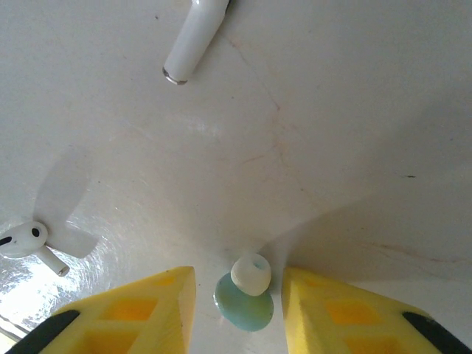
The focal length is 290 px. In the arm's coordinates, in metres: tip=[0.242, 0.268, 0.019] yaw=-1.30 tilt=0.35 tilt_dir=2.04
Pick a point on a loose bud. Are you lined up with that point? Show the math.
Loose bud: pixel (251, 275)
Going straight down, the gripper lands at: (238, 280)
Gap right in the image ≈ 0.004 m
Gap up in the image ≈ 0.005 m
Image right, in the arm's axes = (cos(yaw), sin(yaw)) = (cos(-1.30), sin(-1.30)) = (0.267, -0.964)
Image up, in the arm's axes = (-sin(yaw), cos(yaw)) = (0.964, 0.267)
Move = gap right × image right + gap up × image up = 0.004 × (0.267, -0.964) + 0.005 × (0.964, 0.267) = (0.006, -0.003) m
Goal = tip + move = (0.242, 0.268) + (0.006, -0.003) = (0.248, 0.265) m
Length of the move = √(0.006² + (-0.003)²) = 0.007 m
Lined up (within 0.02 m)? 0.007 < 0.02, so yes
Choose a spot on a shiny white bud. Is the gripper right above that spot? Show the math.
Shiny white bud: pixel (26, 242)
Going straight down, the gripper lands at: (238, 280)
Gap right in the image ≈ -0.101 m
Gap up in the image ≈ -0.015 m (measured parallel to the ground, though from here the point appears above the landing spot)
Image right, in the arm's axes = (cos(yaw), sin(yaw)) = (cos(-1.30), sin(-1.30)) = (0.267, -0.964)
Image up, in the arm's axes = (-sin(yaw), cos(yaw)) = (0.964, 0.267)
Move = gap right × image right + gap up × image up = -0.101 × (0.267, -0.964) + (-0.015) × (0.964, 0.267) = (-0.041, 0.093) m
Goal = tip + move = (0.242, 0.268) + (-0.041, 0.093) = (0.201, 0.361) m
Length of the move = √((-0.041)² + 0.093²) = 0.102 m
Lined up (within 0.02 m)? 0.102 ≥ 0.02, so no
